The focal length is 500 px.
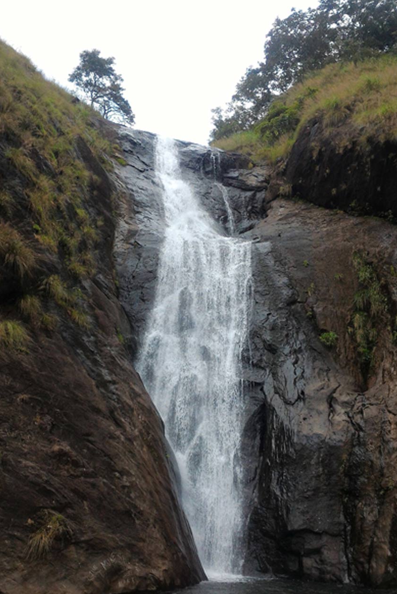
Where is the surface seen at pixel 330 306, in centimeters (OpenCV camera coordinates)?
(393, 29, 1485)

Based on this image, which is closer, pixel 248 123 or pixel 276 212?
pixel 276 212

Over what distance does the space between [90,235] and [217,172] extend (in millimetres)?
12353

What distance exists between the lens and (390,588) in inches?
379

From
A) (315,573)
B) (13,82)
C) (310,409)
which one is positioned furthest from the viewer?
(13,82)

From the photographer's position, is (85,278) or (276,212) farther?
(276,212)

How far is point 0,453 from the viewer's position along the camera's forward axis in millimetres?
7657

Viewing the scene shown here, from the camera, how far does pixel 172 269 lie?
55.2 feet

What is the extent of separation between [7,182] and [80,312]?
131 inches

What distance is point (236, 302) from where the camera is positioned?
51.9 feet

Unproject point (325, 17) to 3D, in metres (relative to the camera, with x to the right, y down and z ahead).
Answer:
(8.15, -17.93, 32.29)

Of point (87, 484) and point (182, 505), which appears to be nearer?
point (87, 484)

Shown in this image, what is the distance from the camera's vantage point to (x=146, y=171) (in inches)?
933

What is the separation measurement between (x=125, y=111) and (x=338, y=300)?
3133 centimetres

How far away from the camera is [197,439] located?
12865 mm

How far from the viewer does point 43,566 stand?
7.15 meters

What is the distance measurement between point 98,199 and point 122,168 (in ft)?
20.1

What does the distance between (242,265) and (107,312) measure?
6.05m

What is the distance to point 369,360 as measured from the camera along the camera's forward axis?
13.4m

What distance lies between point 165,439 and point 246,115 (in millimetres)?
30049

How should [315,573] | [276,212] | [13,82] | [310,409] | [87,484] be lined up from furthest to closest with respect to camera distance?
[276,212] > [13,82] > [310,409] > [315,573] > [87,484]

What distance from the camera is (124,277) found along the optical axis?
16.2m

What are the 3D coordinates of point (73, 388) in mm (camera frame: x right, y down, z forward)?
(-2299, 1683, 9187)
